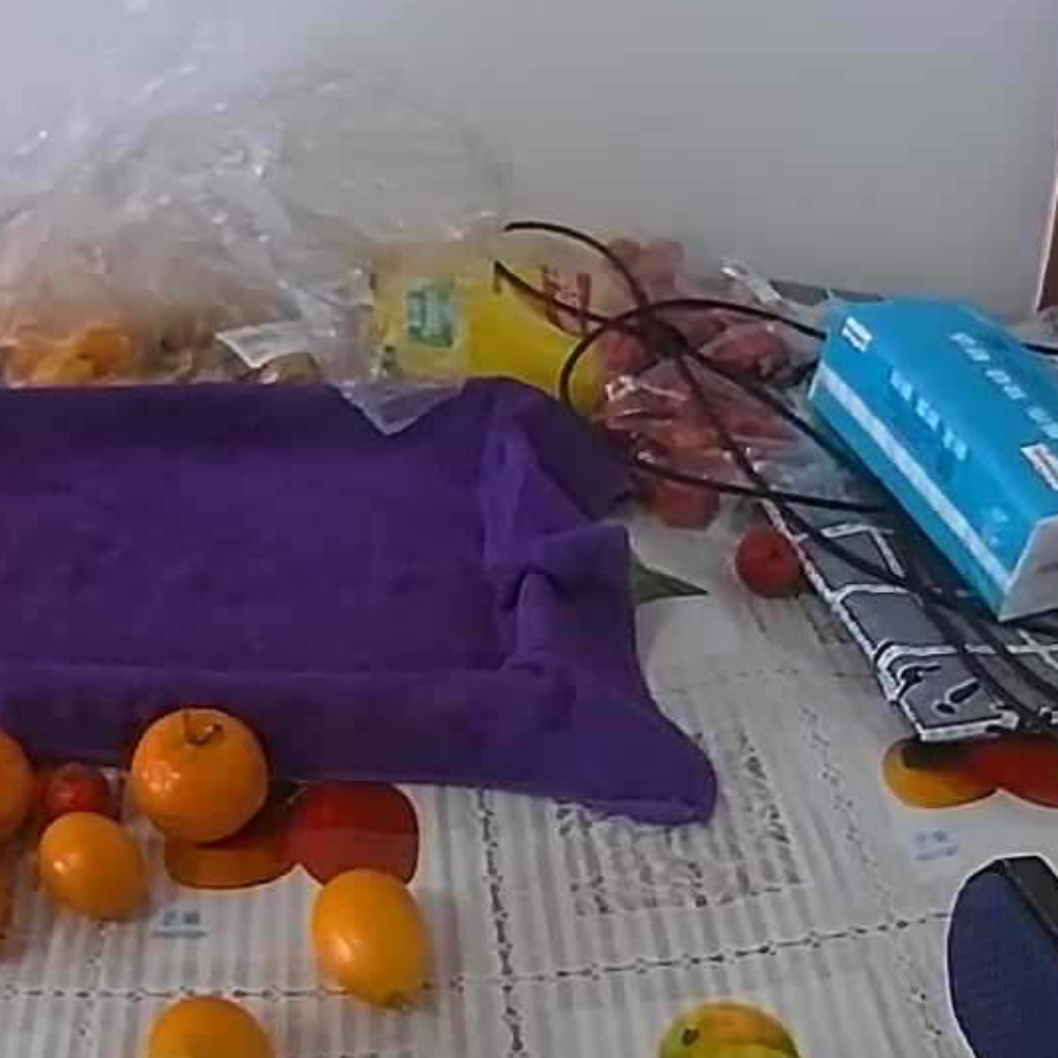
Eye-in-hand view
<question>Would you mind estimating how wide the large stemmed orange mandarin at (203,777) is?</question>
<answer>Approximately 1.7 inches</answer>
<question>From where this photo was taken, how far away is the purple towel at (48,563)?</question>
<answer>Approximately 19.7 inches</answer>
